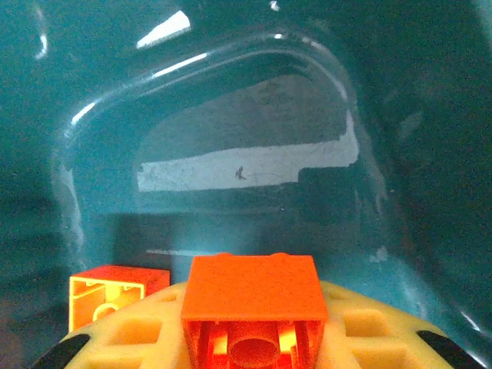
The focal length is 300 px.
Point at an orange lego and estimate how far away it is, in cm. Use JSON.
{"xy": [254, 313], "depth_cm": 6.4}
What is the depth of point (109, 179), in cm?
13.4
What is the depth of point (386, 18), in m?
0.083
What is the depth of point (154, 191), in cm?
13.0
